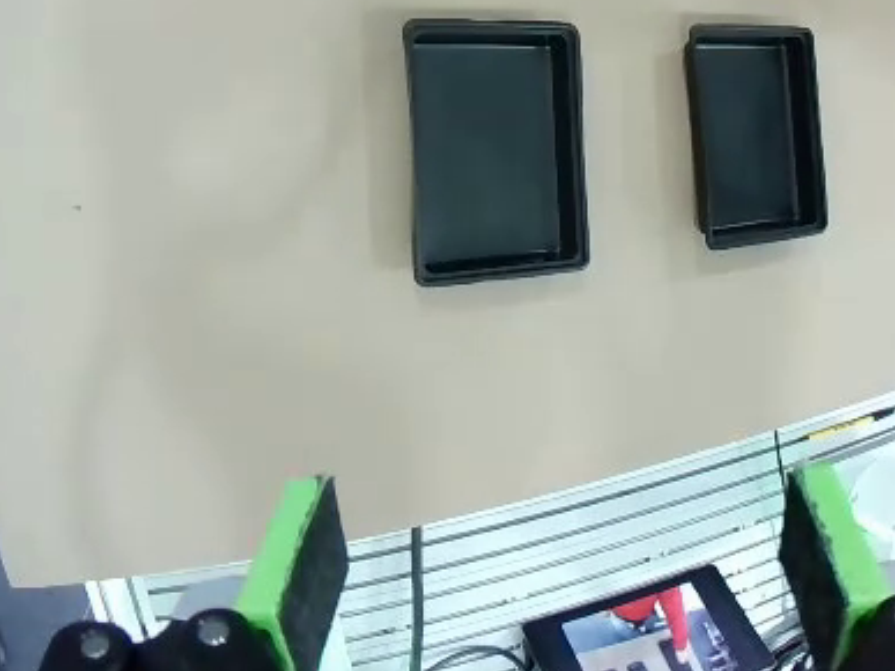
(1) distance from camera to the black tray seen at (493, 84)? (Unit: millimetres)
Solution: The black tray seen at (493, 84) has a depth from the camera of 629 millimetres.
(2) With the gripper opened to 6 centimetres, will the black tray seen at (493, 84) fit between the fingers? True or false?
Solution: false
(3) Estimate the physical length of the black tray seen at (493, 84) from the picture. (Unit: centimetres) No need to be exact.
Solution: End to end, the black tray seen at (493, 84) spans about 19 centimetres.
